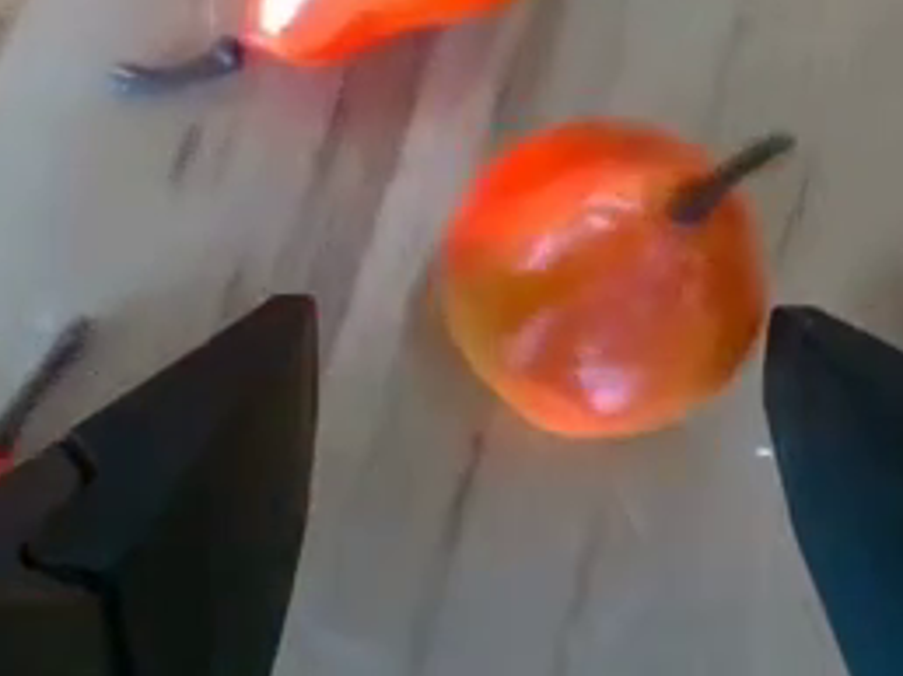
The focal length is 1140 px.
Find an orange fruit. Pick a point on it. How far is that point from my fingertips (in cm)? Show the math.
Where the fingertips would meet: pixel (546, 372), depth ≈ 11.0 cm
Orange fruit: pixel (603, 278), depth ≈ 10.3 cm
Ahead = object depth − fingertip depth = 10.3 − 11.0 = -0.7 cm
Right of the fingertips ≈ 0.5 cm
Down from the fingertips ≈ -1.0 cm
Straight-line distance = √(ahead² + right² + down²) = √((-0.7)² + 0.5² + (-1.0)²) = 1.3 cm
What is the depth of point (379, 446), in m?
0.115
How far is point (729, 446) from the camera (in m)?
0.121
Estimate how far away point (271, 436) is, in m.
0.086
